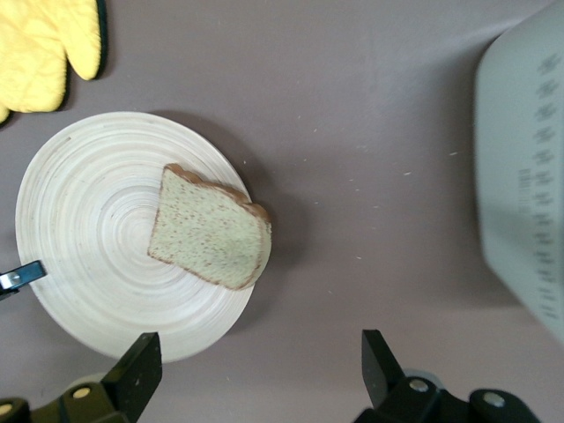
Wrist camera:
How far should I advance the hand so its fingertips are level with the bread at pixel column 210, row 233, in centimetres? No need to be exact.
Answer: 22
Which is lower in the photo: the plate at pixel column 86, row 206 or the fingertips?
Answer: The fingertips
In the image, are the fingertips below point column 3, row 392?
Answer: No
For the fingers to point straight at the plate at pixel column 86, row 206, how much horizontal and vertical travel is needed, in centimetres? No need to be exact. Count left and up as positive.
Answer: (+24, +4)
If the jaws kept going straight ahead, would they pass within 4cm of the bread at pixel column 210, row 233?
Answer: No
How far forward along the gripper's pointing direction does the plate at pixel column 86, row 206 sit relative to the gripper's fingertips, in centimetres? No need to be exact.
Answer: 28
